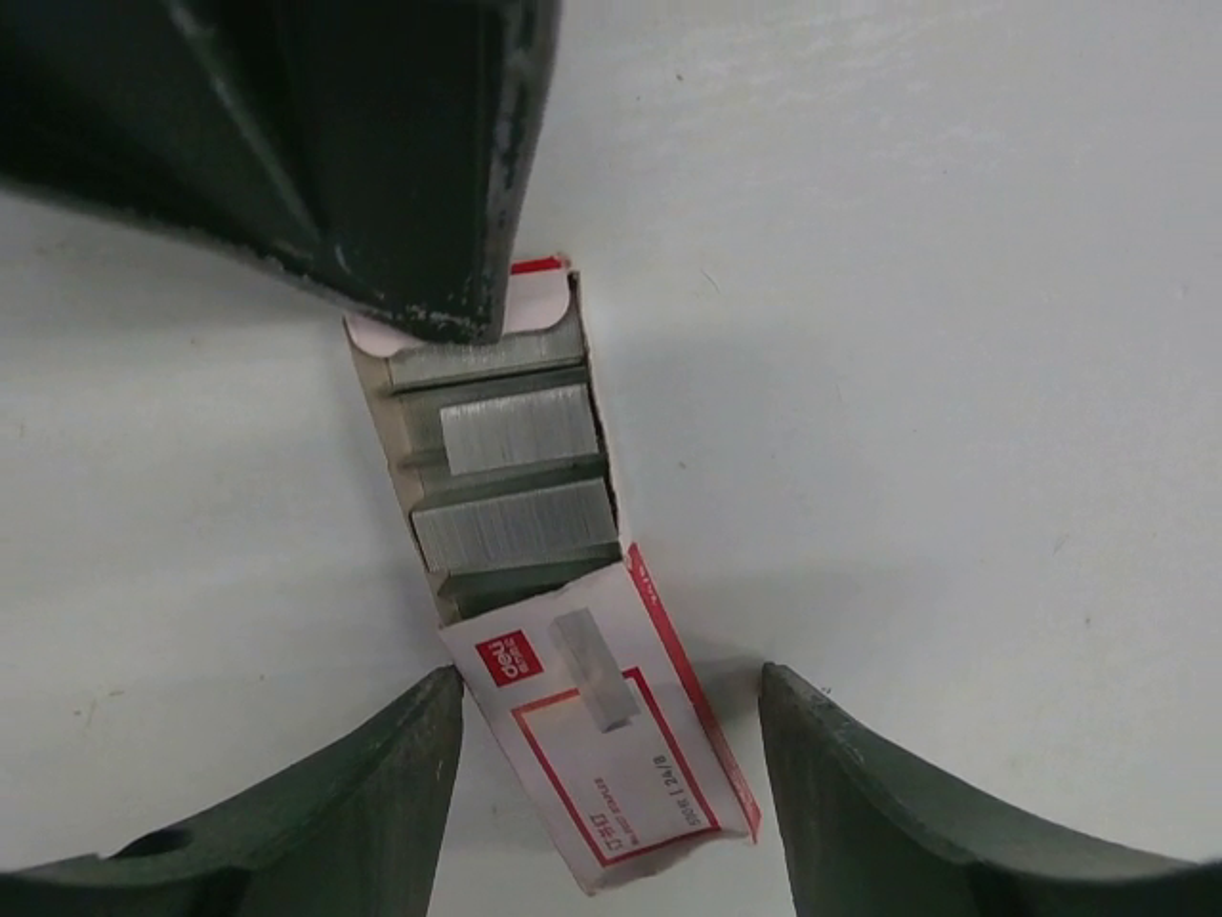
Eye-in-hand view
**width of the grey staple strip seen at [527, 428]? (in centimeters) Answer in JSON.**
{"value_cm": 1}

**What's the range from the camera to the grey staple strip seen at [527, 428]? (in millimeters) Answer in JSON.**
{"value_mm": 114}

